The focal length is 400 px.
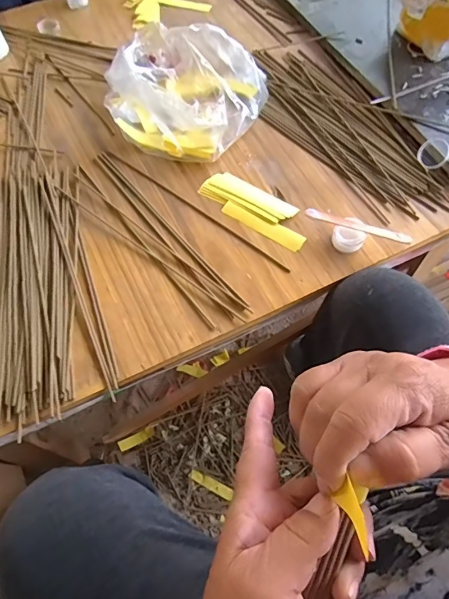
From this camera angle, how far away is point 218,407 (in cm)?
82.6

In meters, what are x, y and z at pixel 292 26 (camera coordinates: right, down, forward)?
(0.116, -0.466, 0.687)

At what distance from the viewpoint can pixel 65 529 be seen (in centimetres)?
34.3

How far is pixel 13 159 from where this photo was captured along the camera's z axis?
570 mm

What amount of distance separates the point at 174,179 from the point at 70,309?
0.222m

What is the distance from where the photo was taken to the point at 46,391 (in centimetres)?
41.3

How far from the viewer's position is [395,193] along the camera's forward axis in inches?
20.17

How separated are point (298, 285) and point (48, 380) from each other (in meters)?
0.292

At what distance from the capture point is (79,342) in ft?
1.444

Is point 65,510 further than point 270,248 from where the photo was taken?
No

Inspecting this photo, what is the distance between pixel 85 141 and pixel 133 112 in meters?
0.085

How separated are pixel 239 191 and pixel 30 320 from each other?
0.299 meters

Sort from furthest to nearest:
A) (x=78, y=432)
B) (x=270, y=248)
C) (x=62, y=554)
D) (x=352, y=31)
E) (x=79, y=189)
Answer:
(x=78, y=432) > (x=352, y=31) > (x=79, y=189) > (x=270, y=248) > (x=62, y=554)

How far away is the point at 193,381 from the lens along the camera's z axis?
0.856 m

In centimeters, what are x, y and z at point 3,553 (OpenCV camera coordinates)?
(-18.6, 21.4, 33.8)

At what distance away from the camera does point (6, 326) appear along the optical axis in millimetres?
446

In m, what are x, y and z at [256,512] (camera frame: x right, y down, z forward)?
(0.015, 0.102, 0.193)

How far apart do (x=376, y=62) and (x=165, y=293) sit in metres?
0.481

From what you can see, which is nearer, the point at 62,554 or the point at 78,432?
the point at 62,554

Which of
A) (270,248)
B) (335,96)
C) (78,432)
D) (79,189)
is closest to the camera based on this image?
(270,248)

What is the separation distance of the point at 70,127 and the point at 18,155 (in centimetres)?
8.7

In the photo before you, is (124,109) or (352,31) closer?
(124,109)

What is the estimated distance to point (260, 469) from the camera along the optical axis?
205 mm
